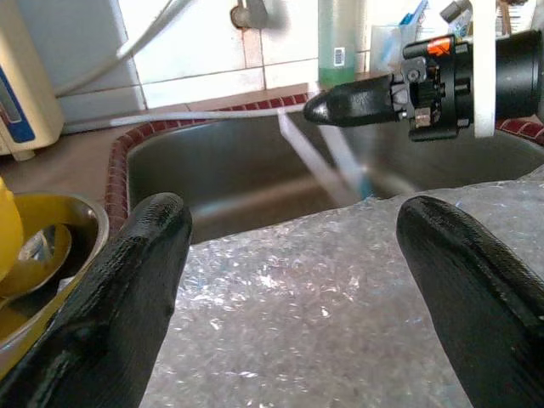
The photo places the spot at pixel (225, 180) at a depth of 50.9 cm.
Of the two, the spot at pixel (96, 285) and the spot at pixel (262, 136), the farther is the spot at pixel (262, 136).
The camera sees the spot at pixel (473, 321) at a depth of 7.0 cm.
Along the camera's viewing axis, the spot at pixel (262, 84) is 56.2 cm out.
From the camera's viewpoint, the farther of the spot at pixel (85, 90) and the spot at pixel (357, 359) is the spot at pixel (85, 90).
